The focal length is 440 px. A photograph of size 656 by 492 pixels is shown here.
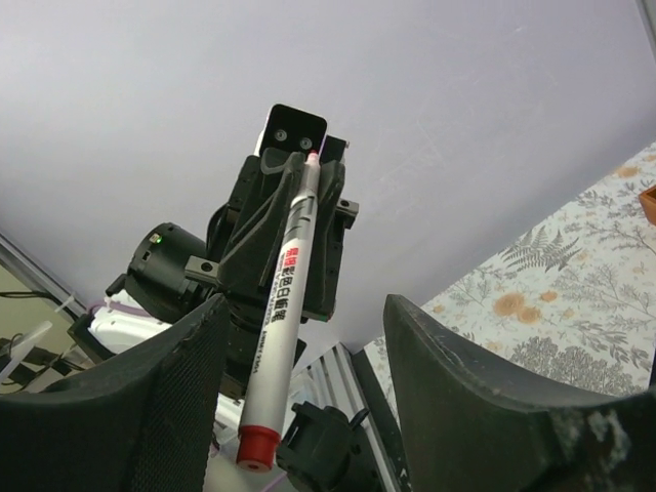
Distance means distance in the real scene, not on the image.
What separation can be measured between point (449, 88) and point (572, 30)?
0.688ft

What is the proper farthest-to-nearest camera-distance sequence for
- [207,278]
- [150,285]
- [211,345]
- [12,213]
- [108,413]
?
[12,213], [150,285], [207,278], [211,345], [108,413]

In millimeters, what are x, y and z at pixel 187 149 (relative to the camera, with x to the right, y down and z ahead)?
(-213, -146, 661)

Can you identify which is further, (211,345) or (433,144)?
(433,144)

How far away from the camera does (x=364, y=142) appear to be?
70.5cm

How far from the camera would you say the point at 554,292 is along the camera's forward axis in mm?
619

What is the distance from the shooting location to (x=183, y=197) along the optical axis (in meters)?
0.686

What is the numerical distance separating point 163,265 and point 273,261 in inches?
5.49

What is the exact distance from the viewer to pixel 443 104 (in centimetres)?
70.5

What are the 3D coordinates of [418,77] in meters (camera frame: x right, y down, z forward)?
(0.138, -0.258, 0.684)

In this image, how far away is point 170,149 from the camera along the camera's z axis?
657mm

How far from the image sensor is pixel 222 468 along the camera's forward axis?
29.35 inches

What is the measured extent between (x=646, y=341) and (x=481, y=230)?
34.3 cm

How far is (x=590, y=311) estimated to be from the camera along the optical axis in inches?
22.08

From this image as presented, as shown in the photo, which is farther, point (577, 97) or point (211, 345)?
point (577, 97)

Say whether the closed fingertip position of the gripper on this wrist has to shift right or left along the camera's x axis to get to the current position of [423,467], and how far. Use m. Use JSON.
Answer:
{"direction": "right", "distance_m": 0.029}

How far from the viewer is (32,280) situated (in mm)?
672

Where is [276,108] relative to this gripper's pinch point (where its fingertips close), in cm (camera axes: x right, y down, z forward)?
(-2.8, -11.1, 14.5)

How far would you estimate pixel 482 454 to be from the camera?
0.219 feet

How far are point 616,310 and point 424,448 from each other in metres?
0.548

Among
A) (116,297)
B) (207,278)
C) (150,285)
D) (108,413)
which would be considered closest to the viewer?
(108,413)

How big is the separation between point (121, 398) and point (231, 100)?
639mm

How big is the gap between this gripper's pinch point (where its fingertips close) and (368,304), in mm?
673

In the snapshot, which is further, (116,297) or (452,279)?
(452,279)

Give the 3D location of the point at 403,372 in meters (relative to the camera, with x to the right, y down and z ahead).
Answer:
(0.021, 0.035, 0.123)

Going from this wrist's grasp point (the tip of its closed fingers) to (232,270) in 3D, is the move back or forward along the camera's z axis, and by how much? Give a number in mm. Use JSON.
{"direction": "forward", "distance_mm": 56}

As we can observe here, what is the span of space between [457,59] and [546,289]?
0.366m
